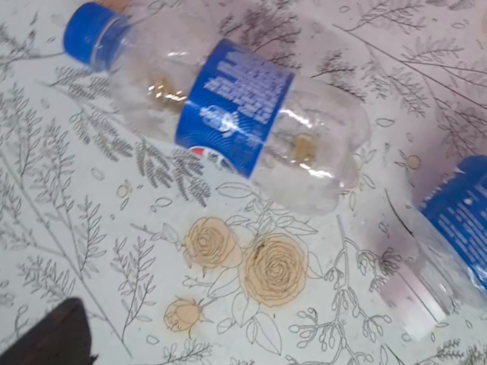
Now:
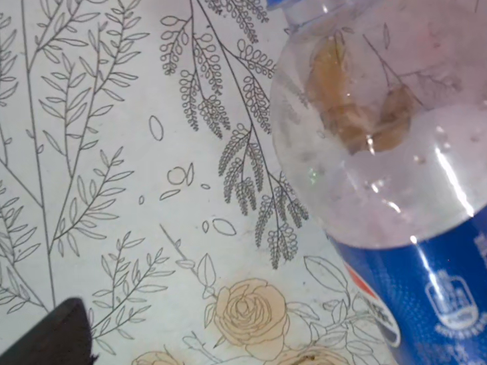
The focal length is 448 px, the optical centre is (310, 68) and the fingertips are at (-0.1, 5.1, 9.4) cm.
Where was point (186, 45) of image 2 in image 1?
[87, 124]
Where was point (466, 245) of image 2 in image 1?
[203, 91]
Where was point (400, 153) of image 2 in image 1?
[184, 87]
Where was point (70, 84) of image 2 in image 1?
[45, 180]
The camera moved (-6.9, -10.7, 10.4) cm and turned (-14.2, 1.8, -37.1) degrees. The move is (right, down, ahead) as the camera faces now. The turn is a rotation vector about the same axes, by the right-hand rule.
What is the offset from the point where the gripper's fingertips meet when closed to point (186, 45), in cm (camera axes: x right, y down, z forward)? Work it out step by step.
Match in image 1: (87, 124)
Lens distortion: small
Without the rotation = (87, 124) rotated by (14.2, -1.8, 37.1) degrees = (109, -139)
Disparity in y = -139 − 45 = -184 px
Pixels from centre = -139 − 68 = -207 px
Depth = (focal length × move down − pixels from centre × move ahead) / disparity = (448 × (-10.7) − (-207) × 10.4) / (-184) = (-4793.6 − (-2152.8)) / (-184) = -2640.8 / (-184) = 14.4 cm
Right of the camera = (x − centre x) × depth / focal length = (186 − 310) × 14.4 / 448 = -4.0 cm
Down from the camera = (y − centre y) × depth / focal length = (45 − 68) × 14.4 / 448 = -0.7 cm
From the fingertips = (right, down, depth) − fingertips = (-4.0, -0.7, 14.4) − (-0.1, 5.1, 9.4) = (-3.9, -5.8, 5.0) cm
If I closed now, would that point be between the fingertips? no
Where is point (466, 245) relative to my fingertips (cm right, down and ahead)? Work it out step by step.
Match in image 1: (203, 91)
Lens distortion: small
Without the rotation = (203, 91) rotated by (14.2, -1.8, 37.1) degrees = (229, -91)
Disparity in y = -91 − 245 = -336 px
Pixels from centre = -91 − 68 = -159 px
Depth = (focal length × move down − pixels from centre × move ahead) / disparity = (448 × (-10.7) − (-159) × 10.4) / (-336) = (-4793.6 − (-1653.6)) / (-336) = -3140 / (-336) = 9.3 cm
Right of the camera ≈ 3.3 cm
Down from the camera ≈ 3.4 cm
From the fingertips = (right, down, depth) − fingertips = (3.3, 3.4, 9.3) − (-0.1, 5.1, 9.4) = (3.4, -1.7, -0.1) cm
If I closed now, would that point be between the fingertips? maybe
